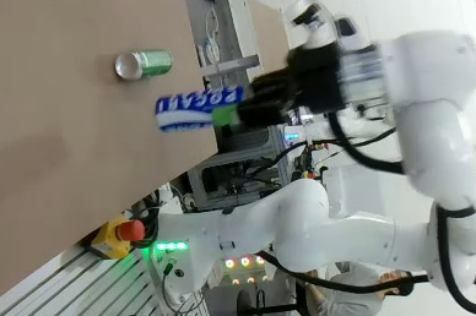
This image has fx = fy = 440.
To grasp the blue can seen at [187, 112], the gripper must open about 4.7 cm.
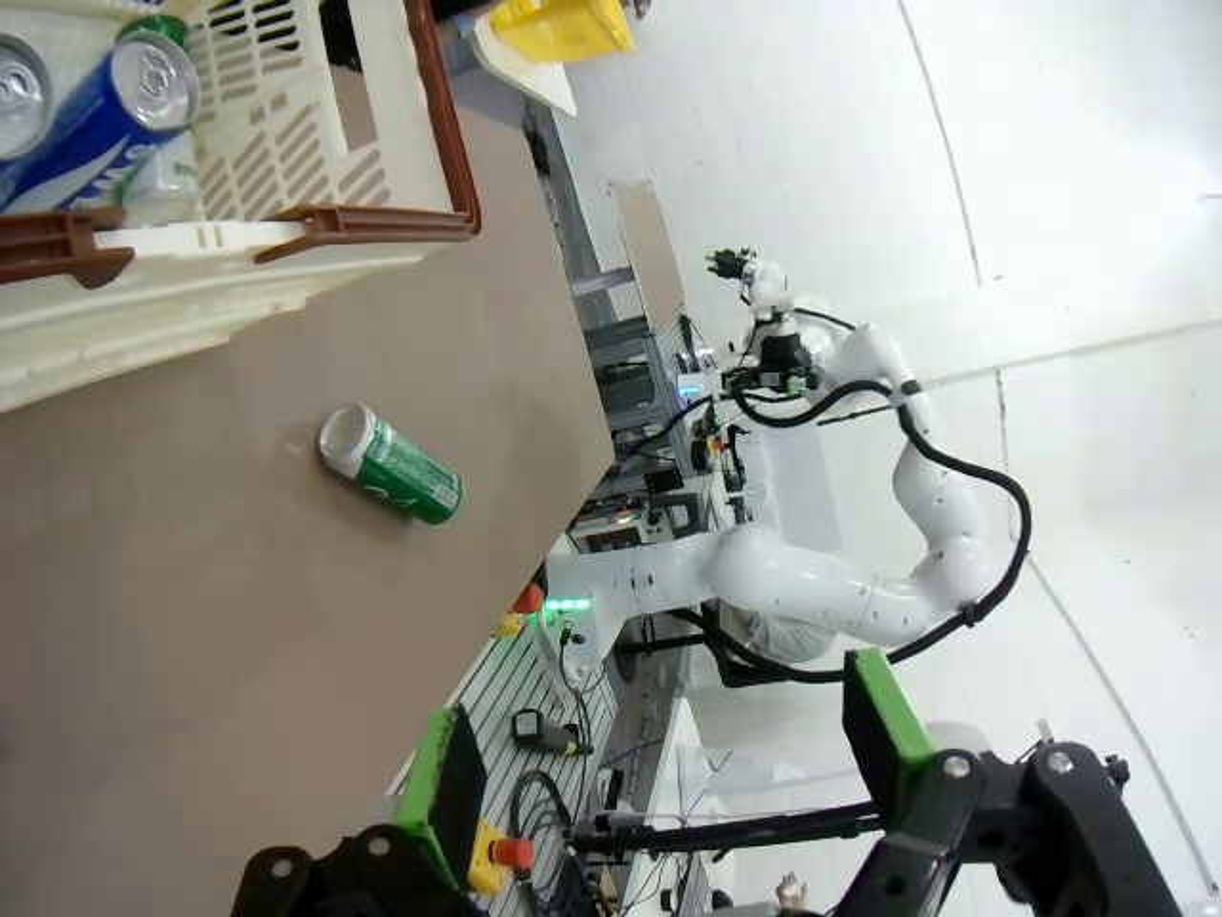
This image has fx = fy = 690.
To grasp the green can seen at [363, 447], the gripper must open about 4.9 cm.
